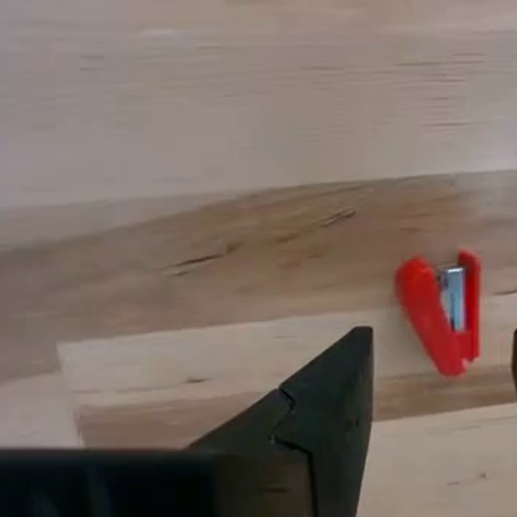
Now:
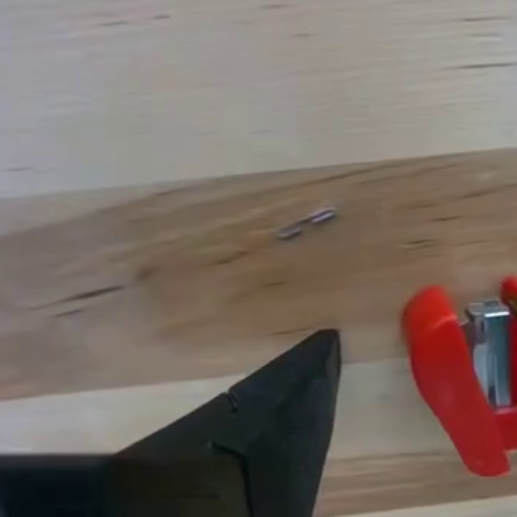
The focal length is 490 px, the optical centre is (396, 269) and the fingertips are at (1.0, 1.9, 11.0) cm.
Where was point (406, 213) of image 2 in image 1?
[397, 210]
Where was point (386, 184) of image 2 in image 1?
[385, 193]
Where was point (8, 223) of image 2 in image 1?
[150, 215]
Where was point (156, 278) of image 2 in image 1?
[239, 250]
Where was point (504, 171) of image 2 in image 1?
[456, 186]
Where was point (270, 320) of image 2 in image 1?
[313, 279]
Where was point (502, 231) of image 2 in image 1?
[457, 222]
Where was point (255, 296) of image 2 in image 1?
[304, 263]
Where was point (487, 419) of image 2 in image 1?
[451, 340]
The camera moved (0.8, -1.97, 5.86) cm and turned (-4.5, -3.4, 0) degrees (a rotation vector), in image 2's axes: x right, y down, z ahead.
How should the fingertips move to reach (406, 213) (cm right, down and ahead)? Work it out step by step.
Same point in image 1: (397, 210)
Lens distortion: small
Without the rotation = (397, 210) rotated by (4.5, 3.4, 0) degrees = (426, 170)
Disparity in y = 170 - 213 = -43 px
Pixels from centre = 170 - 269 = -99 px
Depth = (focal length * move down - pixels from centre * move ahead) / disparity = (490 * (-1.97) - (-99) * 5.86) / (-43) = (-965.3 - (-580.14)) / (-43) = -385.16 / (-43) = 9.0 cm
Right of the camera = (x - centre x) * depth / focal length = (406 - 396) * 9.0 / 490 = 0.2 cm
Down from the camera = (y - centre y) * depth / focal length = (213 - 269) * 9.0 / 490 = -1.0 cm
From the fingertips = (right, down, depth) - fingertips = (0.2, -1.0, 9.0) - (1.0, 1.9, 11.0) = (-0.8, -2.9, -2.0) cm
Between the fingers? no
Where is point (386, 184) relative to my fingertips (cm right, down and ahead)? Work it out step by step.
Same point in image 1: (385, 193)
Lens distortion: small
Without the rotation = (385, 193) rotated by (4.5, 3.4, 0) degrees = (414, 153)
Disparity in y = 153 - 184 = -31 px
Pixels from centre = 153 - 269 = -116 px
Depth = (focal length * move down - pixels from centre * move ahead) / disparity = (490 * (-1.97) - (-116) * 5.86) / (-31) = (-965.3 - (-679.76)) / (-31) = -285.54 / (-31) = 9.2 cm
Right of the camera = (x - centre x) * depth / focal length = (386 - 396) * 9.2 / 490 = -0.2 cm
Down from the camera = (y - centre y) * depth / focal length = (184 - 269) * 9.2 / 490 = -1.6 cm
From the fingertips = (right, down, depth) - fingertips = (-0.2, -1.6, 9.2) - (1.0, 1.9, 11.0) = (-1.2, -3.5, -1.8) cm
Between the fingers? no
